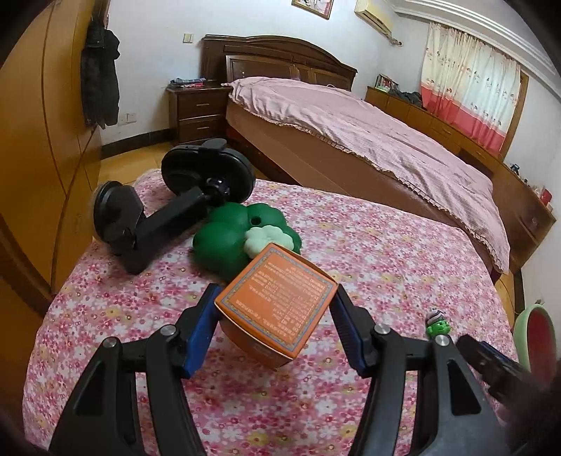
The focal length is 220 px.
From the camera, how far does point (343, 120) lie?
105.0 cm

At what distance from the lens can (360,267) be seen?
0.666 ft

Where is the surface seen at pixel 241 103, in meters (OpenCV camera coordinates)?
(-0.247, -0.877, 1.274)

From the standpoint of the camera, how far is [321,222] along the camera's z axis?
24.5 centimetres

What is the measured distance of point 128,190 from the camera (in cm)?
15.7

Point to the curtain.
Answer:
[470, 91]

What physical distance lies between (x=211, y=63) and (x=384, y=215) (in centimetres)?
191.3

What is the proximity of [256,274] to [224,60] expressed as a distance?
2.024 metres

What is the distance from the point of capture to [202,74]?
138.9cm

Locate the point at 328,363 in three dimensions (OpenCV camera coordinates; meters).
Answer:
(0.036, 0.094, 0.131)

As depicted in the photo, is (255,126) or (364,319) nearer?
(364,319)

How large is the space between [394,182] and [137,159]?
1.699m

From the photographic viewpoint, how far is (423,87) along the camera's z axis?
80.27 inches

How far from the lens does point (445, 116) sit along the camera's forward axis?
2.009 meters

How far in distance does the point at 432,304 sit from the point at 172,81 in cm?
194.7

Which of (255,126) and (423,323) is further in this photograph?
(255,126)

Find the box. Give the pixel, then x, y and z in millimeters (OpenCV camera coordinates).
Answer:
(276, 309), at (-1, 34, 91)

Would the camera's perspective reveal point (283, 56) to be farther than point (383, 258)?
Yes

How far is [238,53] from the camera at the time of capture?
1.387 meters
